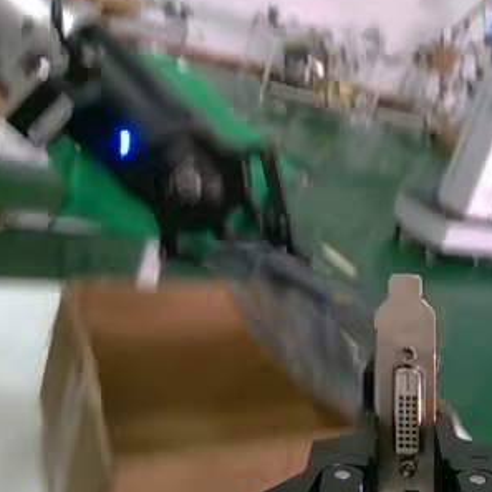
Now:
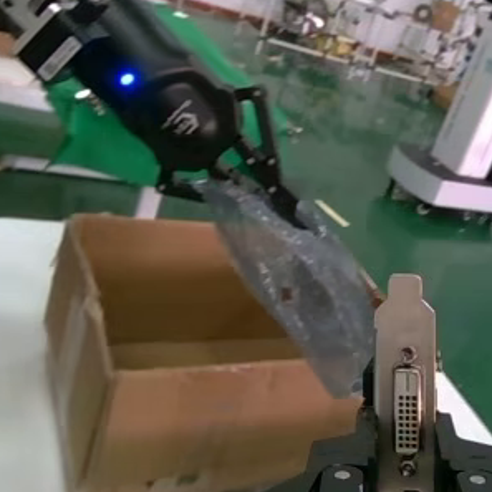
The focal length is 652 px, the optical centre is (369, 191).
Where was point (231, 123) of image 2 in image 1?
[237, 182]
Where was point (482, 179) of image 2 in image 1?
[490, 221]
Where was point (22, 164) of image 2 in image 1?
[24, 223]
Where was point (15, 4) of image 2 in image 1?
[4, 64]
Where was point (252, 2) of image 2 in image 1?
[253, 51]
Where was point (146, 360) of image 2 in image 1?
[150, 436]
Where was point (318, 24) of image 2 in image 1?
[319, 71]
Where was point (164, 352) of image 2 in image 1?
[169, 426]
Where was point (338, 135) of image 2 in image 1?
[342, 180]
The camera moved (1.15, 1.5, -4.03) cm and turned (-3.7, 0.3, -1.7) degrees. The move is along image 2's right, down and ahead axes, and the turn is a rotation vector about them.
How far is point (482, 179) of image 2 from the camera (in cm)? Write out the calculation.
In image 1: (490, 221)
Lens distortion: small
With the camera's turn undone = (490, 221) rotated by (3.7, -0.3, 1.7) degrees = (486, 182)
Parallax in x = 486 − 482 = 4 px, too small to triangulate
Estimated depth ≈ 355.4 cm
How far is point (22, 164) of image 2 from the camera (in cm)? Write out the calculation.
In image 1: (24, 223)
Lens distortion: small
With the camera's turn undone = (24, 223) rotated by (3.7, -0.3, 1.7) degrees = (20, 171)
Parallax in y = 171 − 164 = 7 px, too small to triangulate
Estimated depth ≈ 250.4 cm
